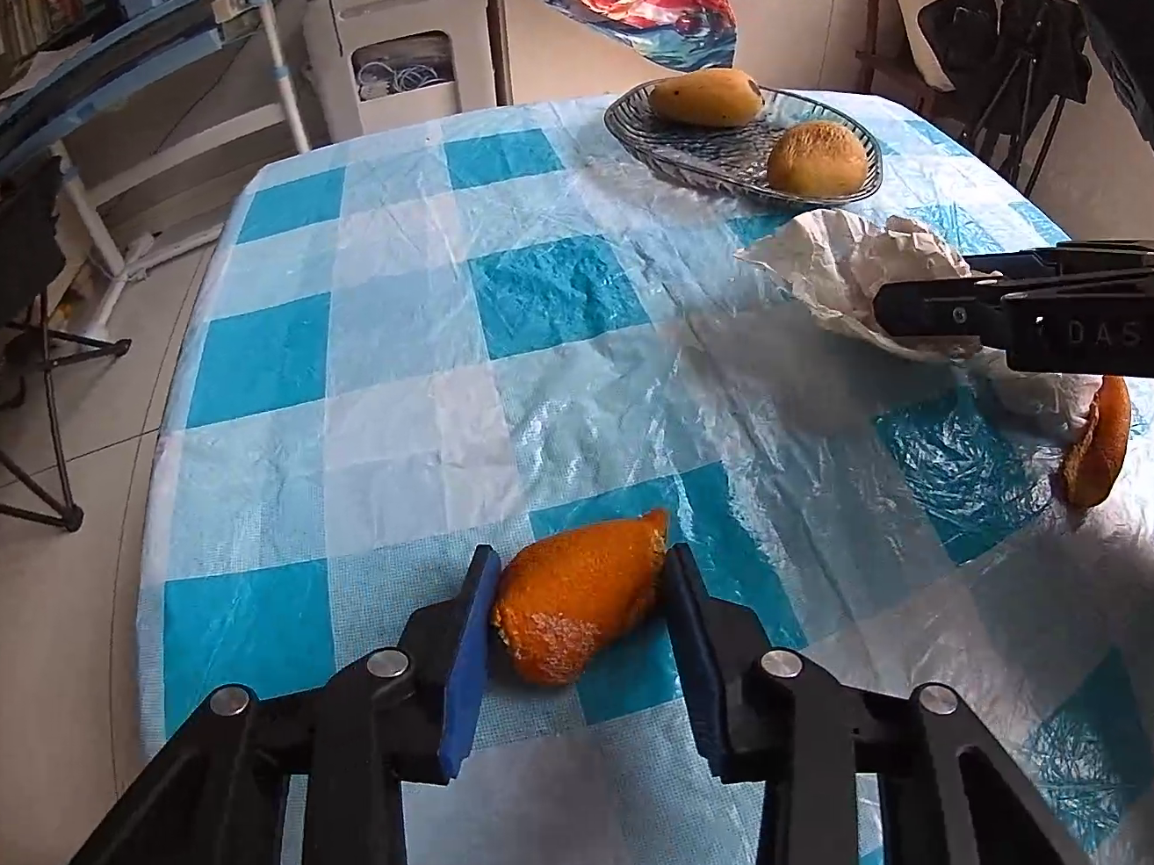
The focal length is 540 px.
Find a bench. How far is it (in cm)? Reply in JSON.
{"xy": [406, 417], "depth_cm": 15.4}
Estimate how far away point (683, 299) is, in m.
0.182
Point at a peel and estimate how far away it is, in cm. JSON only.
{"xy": [577, 606], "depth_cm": 10.7}
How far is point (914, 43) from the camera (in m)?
0.801
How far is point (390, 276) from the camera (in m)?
0.194
